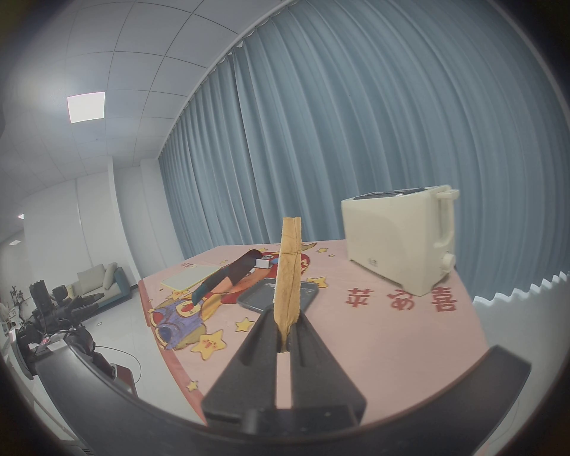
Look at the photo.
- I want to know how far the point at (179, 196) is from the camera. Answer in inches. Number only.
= 101
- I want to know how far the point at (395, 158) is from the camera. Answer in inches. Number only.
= 29
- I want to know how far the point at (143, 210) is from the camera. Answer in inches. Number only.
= 110
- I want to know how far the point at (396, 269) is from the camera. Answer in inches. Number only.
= 9
